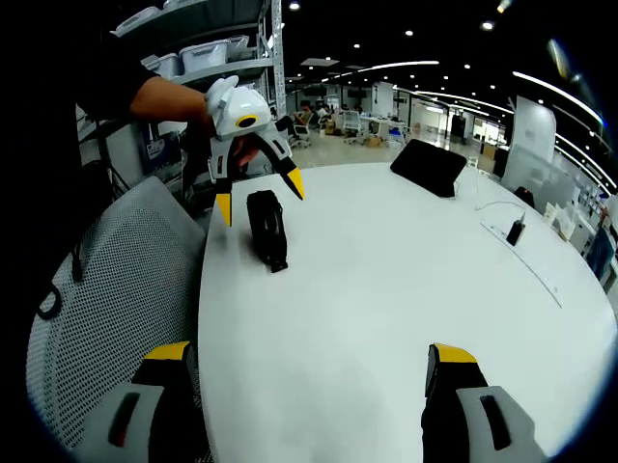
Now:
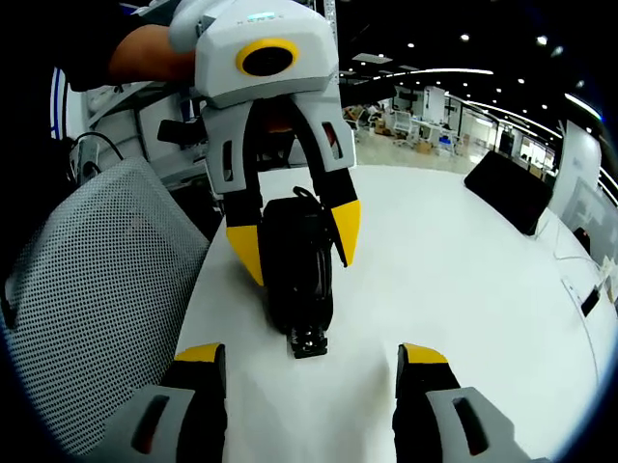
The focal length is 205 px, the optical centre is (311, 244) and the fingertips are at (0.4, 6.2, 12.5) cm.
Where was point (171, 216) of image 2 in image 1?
[180, 218]
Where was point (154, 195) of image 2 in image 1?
[168, 203]
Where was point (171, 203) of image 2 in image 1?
[179, 208]
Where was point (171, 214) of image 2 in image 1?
[180, 216]
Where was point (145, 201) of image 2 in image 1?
[163, 208]
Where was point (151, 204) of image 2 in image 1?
[167, 210]
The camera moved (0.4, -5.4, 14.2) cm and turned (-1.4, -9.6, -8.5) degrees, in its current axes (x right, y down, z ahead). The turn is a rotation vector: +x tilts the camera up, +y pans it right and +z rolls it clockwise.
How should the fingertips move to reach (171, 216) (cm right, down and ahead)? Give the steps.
Match in image 1: (180, 218)
Lens distortion: noticeable, but triangulation still works here
Corrected for the turn = (180, 218) rotated by (1.4, 9.6, 8.5) degrees = (229, 200)
Disparity in x = 229 − 171 = 58 px
Pixels from centre = 229 − 311 = -82 px
Depth = (focal length × move right − pixels from centre × move ahead) ÷ disparity = (205 × 0.4 − (-82) × 14.2) ÷ 58 = (82 − (-1164.4)) ÷ 58 = 1246.4 ÷ 58 = 21.5 cm
Right of the camera ≈ -17.8 cm
Down from the camera ≈ -3.5 cm
Offset = (right, down, depth) − fingertips = (-17.8, -3.5, 21.5) − (0.4, 6.2, 12.5) = (-18.2, -9.7, 9.0) cm
Would closing now pinch that exact spot? no
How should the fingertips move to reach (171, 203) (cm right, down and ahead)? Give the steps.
Match in image 1: (179, 208)
Lens distortion: noticeable, but triangulation still works here
Corrected for the turn = (179, 208) rotated by (1.4, 9.6, 8.5) degrees = (229, 191)
Disparity in x = 229 − 171 = 58 px
Pixels from centre = 229 − 311 = -82 px
Depth = (focal length × move right − pixels from centre × move ahead) ÷ disparity = (205 × 0.4 − (-82) × 14.2) ÷ 58 = (82 − (-1164.4)) ÷ 58 = 1246.4 ÷ 58 = 21.5 cm
Right of the camera ≈ -18.0 cm
Down from the camera ≈ -5.3 cm
Offset = (right, down, depth) − fingertips = (-18.0, -5.3, 21.5) − (0.4, 6.2, 12.5) = (-18.4, -11.5, 9.0) cm
Would closing now pinch that exact spot? no
